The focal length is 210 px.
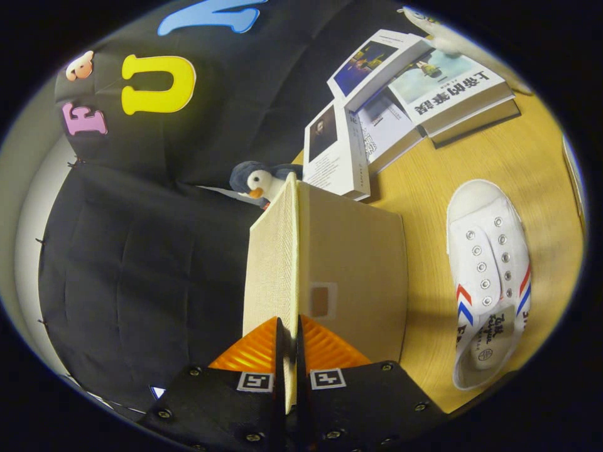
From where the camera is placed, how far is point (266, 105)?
0.574 meters

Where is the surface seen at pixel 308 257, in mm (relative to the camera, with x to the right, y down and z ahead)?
(5, 27, 154)

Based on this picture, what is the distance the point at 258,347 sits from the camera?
8.9 centimetres

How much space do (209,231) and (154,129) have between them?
684 mm

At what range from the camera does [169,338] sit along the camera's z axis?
29.39 inches

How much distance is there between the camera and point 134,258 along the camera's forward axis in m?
0.811

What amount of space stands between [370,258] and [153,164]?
3.870ft

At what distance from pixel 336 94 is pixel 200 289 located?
1.076m

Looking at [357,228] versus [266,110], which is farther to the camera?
[266,110]

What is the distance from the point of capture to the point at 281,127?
0.680 m

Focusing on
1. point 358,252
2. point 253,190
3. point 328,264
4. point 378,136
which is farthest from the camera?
point 253,190

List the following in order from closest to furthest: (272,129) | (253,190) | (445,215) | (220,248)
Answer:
(445,215) → (253,190) → (272,129) → (220,248)

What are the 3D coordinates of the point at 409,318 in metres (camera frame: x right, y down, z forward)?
(0.155, 0.145, 0.232)

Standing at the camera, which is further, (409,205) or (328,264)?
(409,205)

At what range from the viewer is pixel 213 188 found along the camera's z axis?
3.820ft

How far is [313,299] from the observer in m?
0.146

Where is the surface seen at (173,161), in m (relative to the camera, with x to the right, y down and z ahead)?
(-0.643, -0.392, 0.860)

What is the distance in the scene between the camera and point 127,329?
25.40 inches

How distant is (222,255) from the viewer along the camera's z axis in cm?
103.4

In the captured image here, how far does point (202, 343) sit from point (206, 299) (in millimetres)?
283

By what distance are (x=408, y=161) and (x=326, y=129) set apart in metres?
0.214

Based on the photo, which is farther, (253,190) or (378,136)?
(253,190)

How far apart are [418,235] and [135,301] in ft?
3.922
